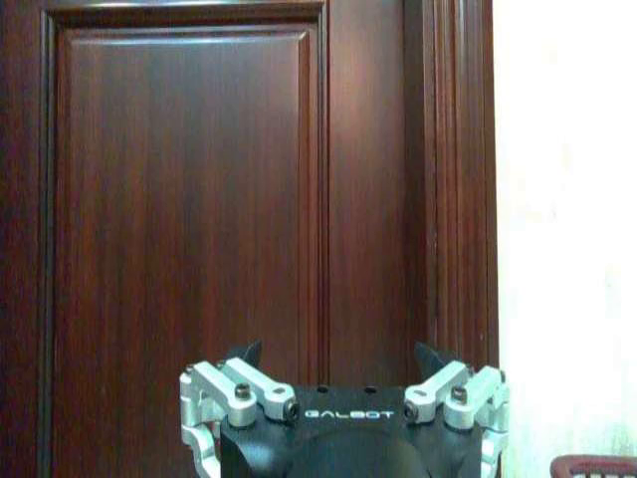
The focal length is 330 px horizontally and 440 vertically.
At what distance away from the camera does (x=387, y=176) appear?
1.571 feet

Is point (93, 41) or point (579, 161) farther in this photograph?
point (93, 41)

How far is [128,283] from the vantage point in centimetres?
48.2

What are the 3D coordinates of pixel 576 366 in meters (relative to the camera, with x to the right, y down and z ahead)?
(0.291, 0.106, 0.373)

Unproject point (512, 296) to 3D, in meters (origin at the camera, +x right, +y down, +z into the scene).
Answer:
(0.219, 0.046, 0.378)

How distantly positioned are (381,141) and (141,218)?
0.37 meters

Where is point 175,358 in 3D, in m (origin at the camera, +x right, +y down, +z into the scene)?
(-0.221, 0.126, 0.478)

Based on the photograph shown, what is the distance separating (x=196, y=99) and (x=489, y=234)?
429 mm

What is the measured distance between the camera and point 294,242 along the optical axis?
48.2 centimetres

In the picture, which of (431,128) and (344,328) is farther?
(344,328)

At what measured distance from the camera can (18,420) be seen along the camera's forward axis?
18.70 inches

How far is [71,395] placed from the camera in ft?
1.57

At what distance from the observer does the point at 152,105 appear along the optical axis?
1.605 feet

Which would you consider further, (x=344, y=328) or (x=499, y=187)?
(x=344, y=328)

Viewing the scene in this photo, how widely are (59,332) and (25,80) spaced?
0.953ft

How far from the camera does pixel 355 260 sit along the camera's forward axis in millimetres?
477

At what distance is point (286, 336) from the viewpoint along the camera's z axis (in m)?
0.48

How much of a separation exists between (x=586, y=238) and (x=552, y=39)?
0.18 metres

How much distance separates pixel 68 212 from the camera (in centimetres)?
48.3

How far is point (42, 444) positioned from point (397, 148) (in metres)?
0.62

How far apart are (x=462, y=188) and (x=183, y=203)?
0.39 m
